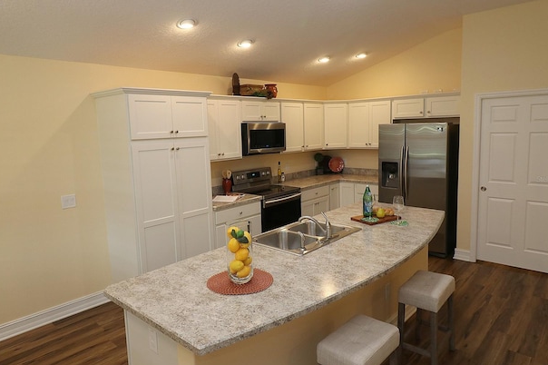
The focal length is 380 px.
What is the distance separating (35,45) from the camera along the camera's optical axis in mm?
3160

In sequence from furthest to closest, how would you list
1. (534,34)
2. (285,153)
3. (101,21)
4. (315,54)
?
1. (285,153)
2. (315,54)
3. (534,34)
4. (101,21)

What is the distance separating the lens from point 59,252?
362cm

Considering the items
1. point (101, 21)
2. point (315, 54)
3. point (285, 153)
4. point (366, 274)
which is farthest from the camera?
point (285, 153)

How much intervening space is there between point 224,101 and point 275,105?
2.93 feet

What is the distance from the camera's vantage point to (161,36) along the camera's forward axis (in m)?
3.46

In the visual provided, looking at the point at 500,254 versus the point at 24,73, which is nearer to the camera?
the point at 24,73

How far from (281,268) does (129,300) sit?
82cm

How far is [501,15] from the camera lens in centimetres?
413

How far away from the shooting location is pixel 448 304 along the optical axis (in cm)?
287

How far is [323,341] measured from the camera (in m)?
2.01

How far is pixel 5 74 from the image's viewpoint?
318cm

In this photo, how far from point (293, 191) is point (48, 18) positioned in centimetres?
324

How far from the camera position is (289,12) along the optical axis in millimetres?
3557

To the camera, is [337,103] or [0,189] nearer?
[0,189]

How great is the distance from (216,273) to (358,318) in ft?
2.86

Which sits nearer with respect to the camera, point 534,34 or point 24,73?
point 24,73

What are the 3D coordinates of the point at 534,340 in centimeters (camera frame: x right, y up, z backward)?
(203, -123, -295)

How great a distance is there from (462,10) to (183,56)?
312 cm

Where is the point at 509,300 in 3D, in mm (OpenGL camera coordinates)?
(2250, -1131, -3613)

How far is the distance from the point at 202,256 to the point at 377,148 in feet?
13.0

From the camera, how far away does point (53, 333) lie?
339 centimetres

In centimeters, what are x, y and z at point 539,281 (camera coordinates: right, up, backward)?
(284, -105, -404)
